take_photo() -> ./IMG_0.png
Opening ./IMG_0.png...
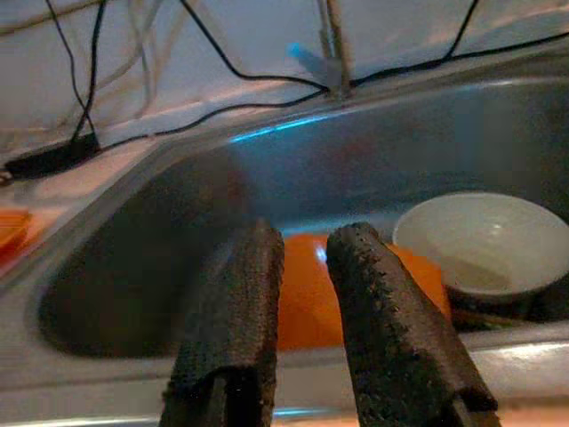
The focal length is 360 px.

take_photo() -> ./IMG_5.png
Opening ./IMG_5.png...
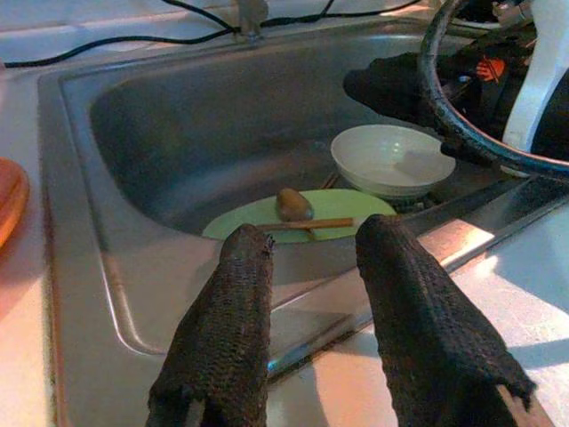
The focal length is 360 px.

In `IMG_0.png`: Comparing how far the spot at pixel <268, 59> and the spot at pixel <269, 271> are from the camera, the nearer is the spot at pixel <269, 271>.
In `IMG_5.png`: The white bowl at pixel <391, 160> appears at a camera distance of 49 centimeters.
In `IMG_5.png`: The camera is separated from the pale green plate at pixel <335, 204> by 45 centimeters.
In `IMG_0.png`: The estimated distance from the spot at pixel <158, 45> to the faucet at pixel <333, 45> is 25 centimeters.
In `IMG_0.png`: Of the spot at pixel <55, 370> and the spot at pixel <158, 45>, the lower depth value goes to the spot at pixel <55, 370>.
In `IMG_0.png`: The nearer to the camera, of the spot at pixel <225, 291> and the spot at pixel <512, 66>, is the spot at pixel <225, 291>.
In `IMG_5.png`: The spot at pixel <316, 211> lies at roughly 44 centimeters from the camera.
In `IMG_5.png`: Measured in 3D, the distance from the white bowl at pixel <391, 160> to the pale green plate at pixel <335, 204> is 11 centimeters.
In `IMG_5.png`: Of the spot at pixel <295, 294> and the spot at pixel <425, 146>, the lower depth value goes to the spot at pixel <295, 294>.
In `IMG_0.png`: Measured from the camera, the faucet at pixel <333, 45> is 45 centimeters away.
